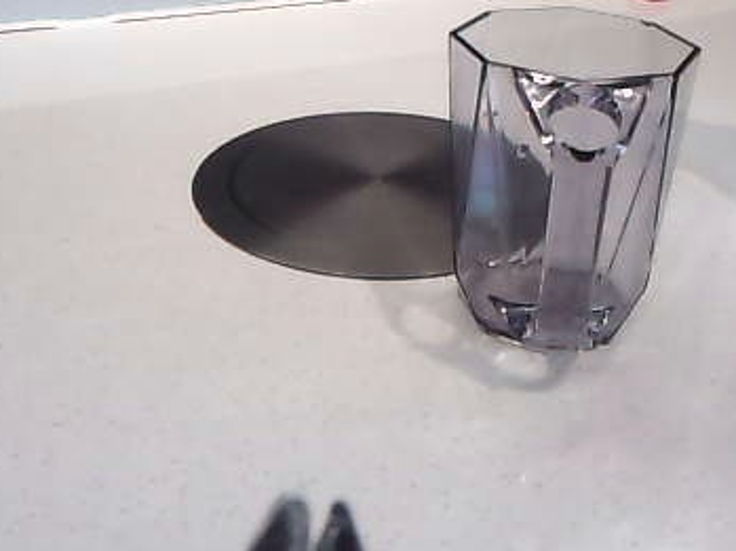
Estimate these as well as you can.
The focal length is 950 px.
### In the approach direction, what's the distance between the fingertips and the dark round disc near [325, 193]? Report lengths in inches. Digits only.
12.1

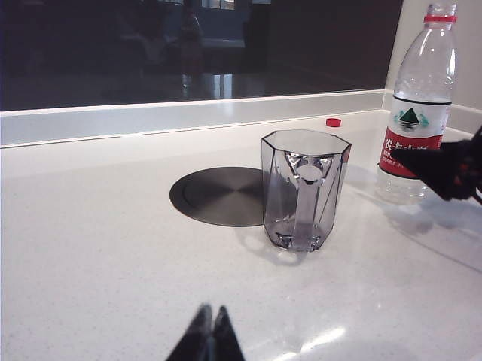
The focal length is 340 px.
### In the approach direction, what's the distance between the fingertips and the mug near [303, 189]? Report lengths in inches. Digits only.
7.7

